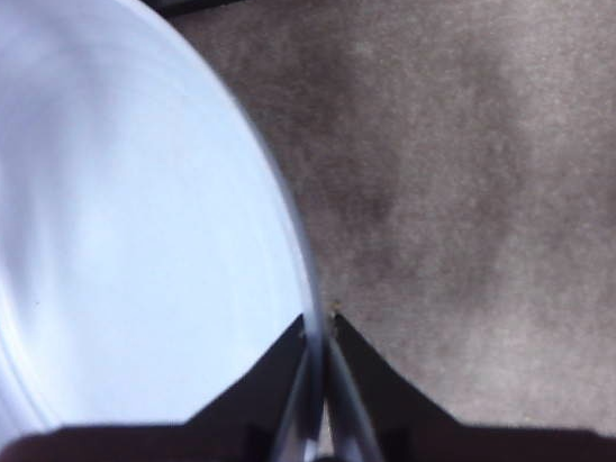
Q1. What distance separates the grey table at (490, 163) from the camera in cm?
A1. 18.8

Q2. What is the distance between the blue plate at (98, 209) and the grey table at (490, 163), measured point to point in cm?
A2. 14.7

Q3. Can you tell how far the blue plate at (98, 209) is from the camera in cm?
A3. 19.1

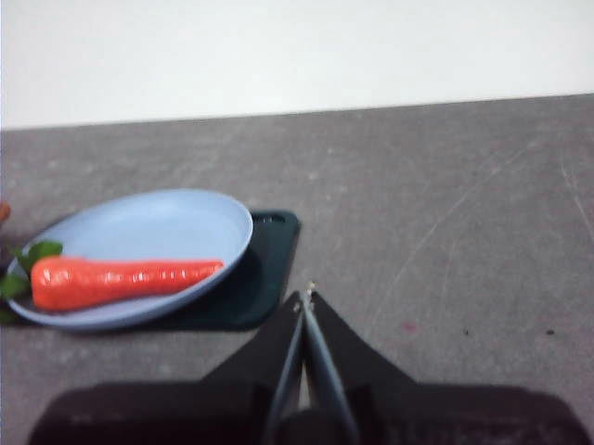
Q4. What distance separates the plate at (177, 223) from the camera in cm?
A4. 41.6

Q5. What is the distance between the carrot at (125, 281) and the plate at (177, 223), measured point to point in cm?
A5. 11.2

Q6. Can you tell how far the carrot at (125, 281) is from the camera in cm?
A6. 31.3

